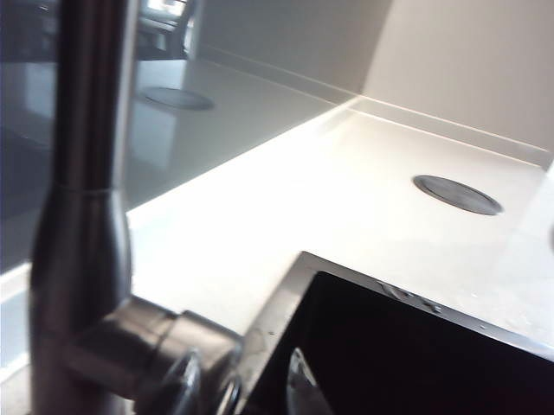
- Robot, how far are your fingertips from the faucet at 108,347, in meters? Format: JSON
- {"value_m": 0.090}
